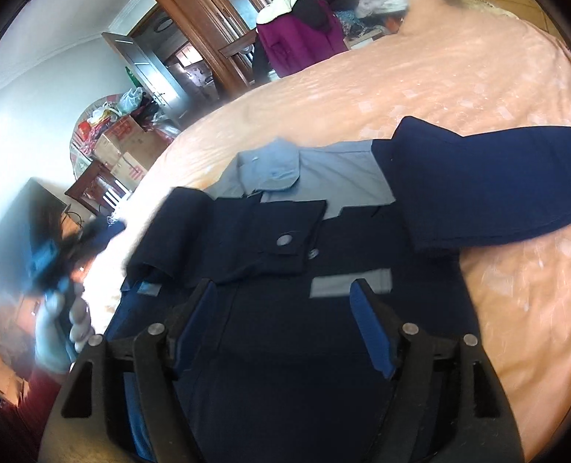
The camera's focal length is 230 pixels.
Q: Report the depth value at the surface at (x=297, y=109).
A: about 20.8in
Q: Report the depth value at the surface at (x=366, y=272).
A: about 7.4in
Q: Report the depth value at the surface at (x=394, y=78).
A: about 15.4in
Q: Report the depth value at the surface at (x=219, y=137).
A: about 27.5in
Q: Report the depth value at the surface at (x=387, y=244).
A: about 7.6in
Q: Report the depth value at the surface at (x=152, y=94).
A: about 65.4in
